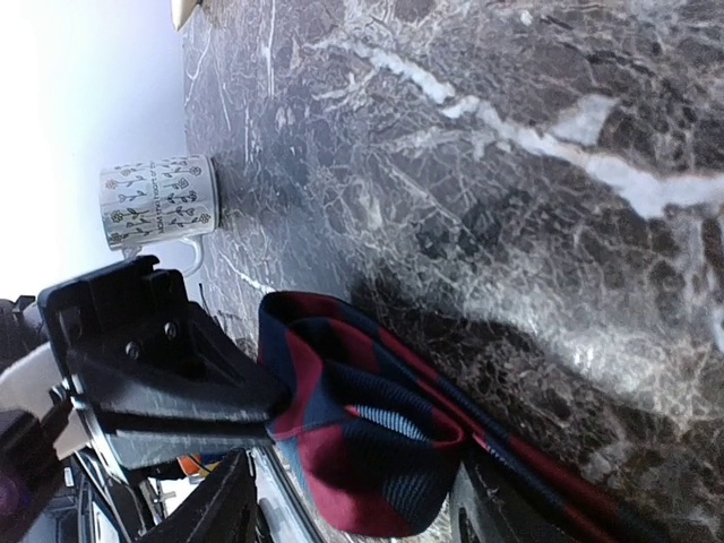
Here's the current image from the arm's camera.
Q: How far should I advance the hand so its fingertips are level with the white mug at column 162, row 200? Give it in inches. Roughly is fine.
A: Roughly 10 inches.
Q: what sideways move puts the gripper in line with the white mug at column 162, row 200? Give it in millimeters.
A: It's 180 millimeters to the left.
